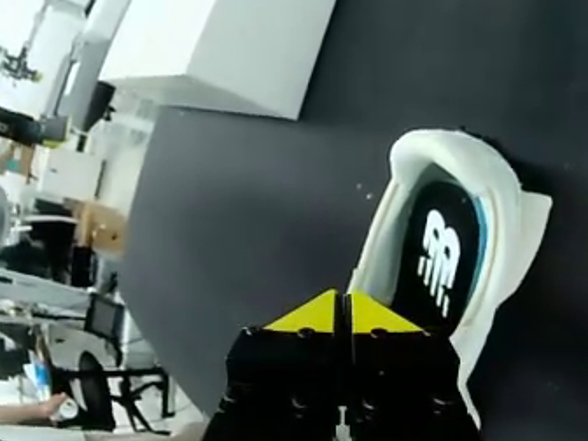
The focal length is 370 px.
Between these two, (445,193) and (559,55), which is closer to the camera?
(445,193)

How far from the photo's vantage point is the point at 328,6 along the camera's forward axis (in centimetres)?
36.3

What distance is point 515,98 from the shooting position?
22.5cm

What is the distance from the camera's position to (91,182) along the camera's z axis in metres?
3.313

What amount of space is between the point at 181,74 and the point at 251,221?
18.2 centimetres

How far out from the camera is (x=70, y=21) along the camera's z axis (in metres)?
3.050

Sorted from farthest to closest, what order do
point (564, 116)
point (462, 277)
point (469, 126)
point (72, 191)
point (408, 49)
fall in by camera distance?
point (72, 191)
point (408, 49)
point (469, 126)
point (564, 116)
point (462, 277)

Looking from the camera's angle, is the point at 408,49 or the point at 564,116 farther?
the point at 408,49

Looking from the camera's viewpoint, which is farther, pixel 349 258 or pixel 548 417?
pixel 349 258

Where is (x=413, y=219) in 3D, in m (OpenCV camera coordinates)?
(0.067, 0.000, 0.202)

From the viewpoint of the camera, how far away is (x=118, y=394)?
2168 mm

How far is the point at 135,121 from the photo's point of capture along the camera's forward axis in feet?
4.862

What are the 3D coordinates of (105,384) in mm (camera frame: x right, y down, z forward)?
(-1147, 1015, 1877)

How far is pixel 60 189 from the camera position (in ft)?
10.098

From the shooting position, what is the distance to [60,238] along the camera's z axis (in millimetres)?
3620

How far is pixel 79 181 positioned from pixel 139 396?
2.136 m

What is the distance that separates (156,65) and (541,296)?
0.393 meters

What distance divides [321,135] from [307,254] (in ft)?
0.383

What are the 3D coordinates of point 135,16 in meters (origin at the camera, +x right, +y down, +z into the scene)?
(-0.259, -0.300, 0.475)

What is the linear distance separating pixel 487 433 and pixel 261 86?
0.358 m

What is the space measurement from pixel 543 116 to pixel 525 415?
216 millimetres

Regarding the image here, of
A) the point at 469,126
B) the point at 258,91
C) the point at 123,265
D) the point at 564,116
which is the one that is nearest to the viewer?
the point at 564,116

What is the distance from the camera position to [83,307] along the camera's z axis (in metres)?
1.886
